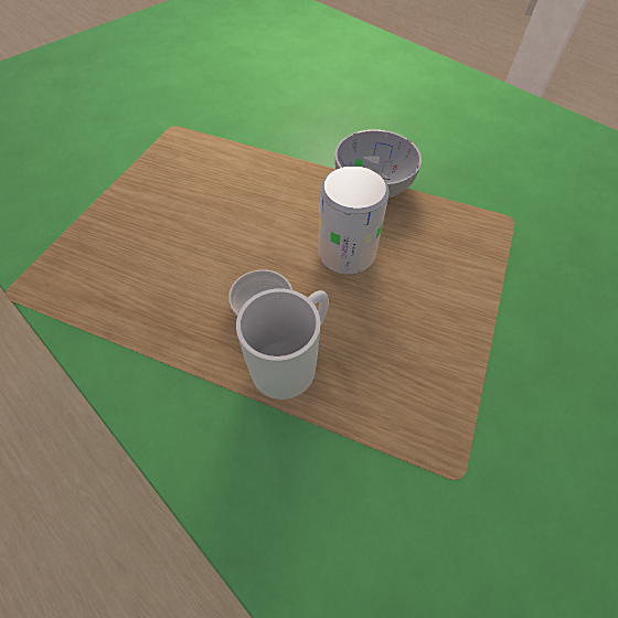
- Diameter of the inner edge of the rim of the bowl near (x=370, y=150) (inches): 4.4 inches
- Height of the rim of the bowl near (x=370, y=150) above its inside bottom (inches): 1.9 inches
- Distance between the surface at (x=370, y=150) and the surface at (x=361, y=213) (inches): 9.1 inches
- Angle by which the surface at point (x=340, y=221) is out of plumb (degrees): 0 deg
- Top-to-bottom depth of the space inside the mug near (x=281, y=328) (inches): 3.6 inches
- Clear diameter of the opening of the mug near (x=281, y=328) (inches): 2.6 inches
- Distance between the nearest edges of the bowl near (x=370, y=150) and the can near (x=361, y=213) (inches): 1.6 inches
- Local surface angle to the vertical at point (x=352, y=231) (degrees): 0 deg
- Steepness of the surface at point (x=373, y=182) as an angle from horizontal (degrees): 0 deg
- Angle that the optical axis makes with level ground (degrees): 57 deg
